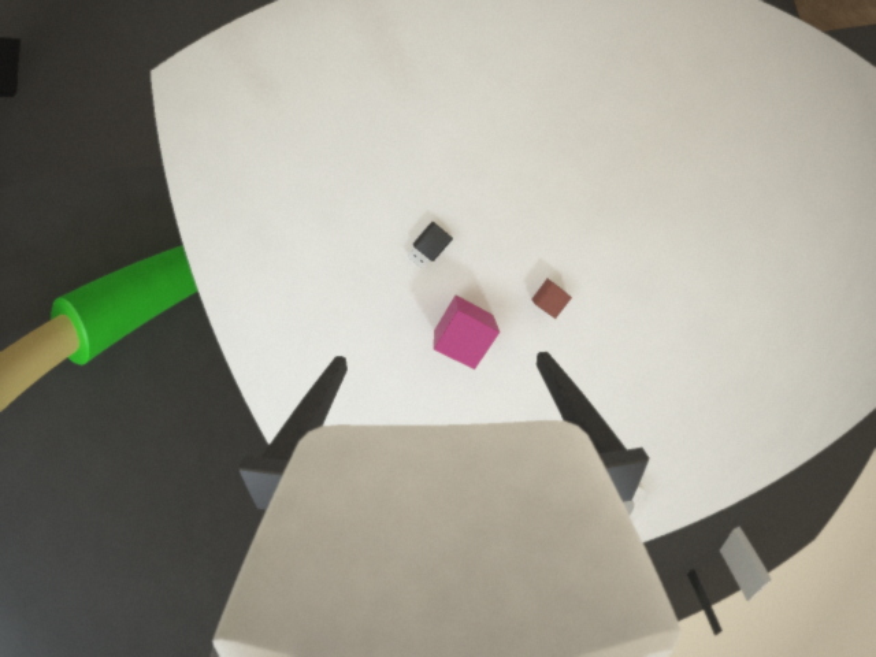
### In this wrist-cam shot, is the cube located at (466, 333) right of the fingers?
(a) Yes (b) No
a

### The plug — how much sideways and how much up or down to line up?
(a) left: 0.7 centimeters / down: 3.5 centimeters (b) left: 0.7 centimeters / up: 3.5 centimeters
b

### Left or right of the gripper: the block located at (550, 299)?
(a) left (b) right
b

